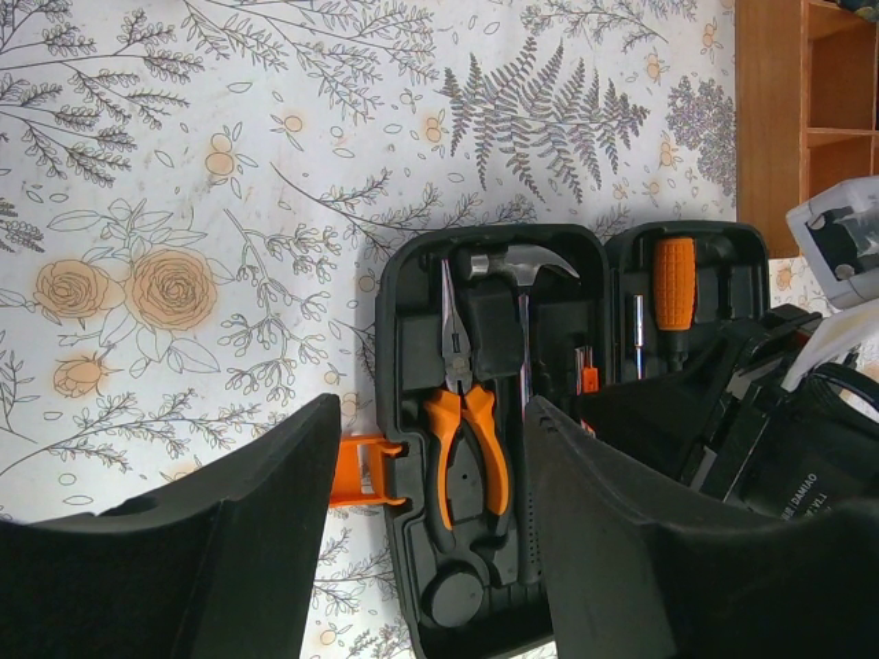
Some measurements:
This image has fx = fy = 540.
> Imagine a barrier running down the left edge of the frame. Which would be nearer to it sideways, the pliers @ (x=444, y=405) or the screwdriver @ (x=673, y=253)?
The pliers
> A hand sweeping in sideways from the right side of the frame would come level with which one first, the pliers @ (x=444, y=405) or the screwdriver @ (x=673, y=253)?
The screwdriver
> Would the screwdriver @ (x=673, y=253) have a bigger row number than the pliers @ (x=444, y=405) in an image array where row 0 is the top?
No
